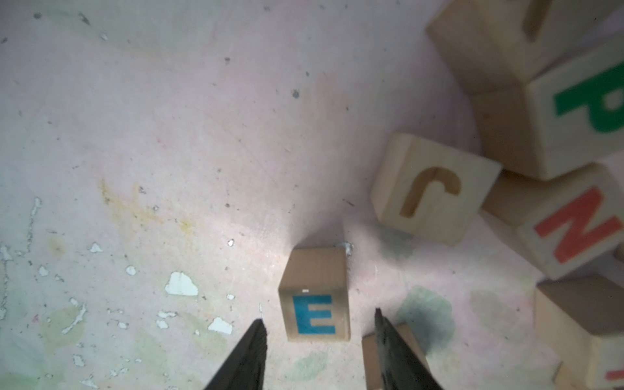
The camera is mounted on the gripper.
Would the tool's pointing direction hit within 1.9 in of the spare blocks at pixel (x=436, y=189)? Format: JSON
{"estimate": false}
